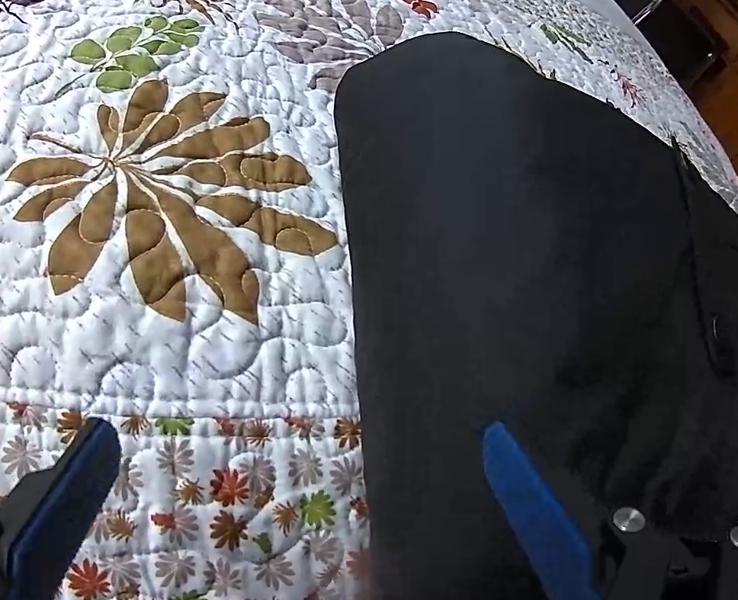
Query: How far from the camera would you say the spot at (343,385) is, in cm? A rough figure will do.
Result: Roughly 20 centimeters from the viewpoint.
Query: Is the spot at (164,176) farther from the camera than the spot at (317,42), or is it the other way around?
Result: It would be the spot at (317,42).
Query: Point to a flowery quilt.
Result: (117,346)
